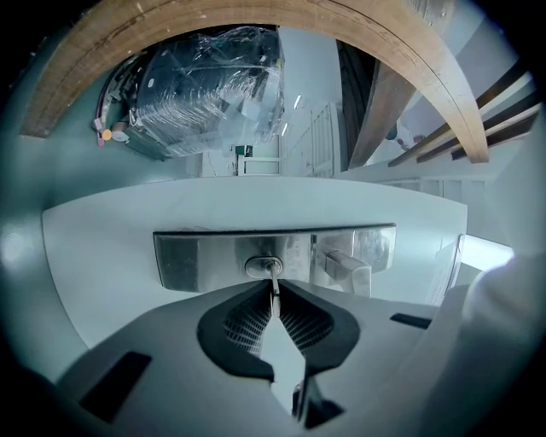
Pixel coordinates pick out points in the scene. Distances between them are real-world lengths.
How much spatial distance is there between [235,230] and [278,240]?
45mm

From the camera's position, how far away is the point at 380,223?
0.508ft

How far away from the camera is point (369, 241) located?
147 mm

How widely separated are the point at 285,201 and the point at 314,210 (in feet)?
0.114

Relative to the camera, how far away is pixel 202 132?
64.7cm

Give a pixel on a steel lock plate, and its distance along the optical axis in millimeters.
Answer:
(197, 260), 120 millimeters

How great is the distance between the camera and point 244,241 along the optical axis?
12.4 centimetres

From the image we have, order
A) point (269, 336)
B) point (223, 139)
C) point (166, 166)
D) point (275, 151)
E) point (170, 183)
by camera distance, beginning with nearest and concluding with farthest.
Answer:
1. point (170, 183)
2. point (269, 336)
3. point (223, 139)
4. point (166, 166)
5. point (275, 151)

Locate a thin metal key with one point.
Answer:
[275,276]

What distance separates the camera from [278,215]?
134mm

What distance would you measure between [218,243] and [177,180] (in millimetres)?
83

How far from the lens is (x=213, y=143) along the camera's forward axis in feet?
2.632

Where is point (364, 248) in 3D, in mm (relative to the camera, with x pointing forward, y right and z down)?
(146, 120, 39)

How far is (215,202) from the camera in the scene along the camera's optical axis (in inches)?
4.88

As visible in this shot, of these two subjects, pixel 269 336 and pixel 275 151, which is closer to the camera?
pixel 269 336

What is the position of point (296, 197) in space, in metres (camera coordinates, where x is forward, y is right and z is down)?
(0.136, 0.025, -0.023)

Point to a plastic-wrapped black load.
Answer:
[206, 95]

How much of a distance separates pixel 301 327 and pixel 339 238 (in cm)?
10.1

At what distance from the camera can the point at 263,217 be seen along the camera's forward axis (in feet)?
0.432

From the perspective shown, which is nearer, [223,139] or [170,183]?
[170,183]
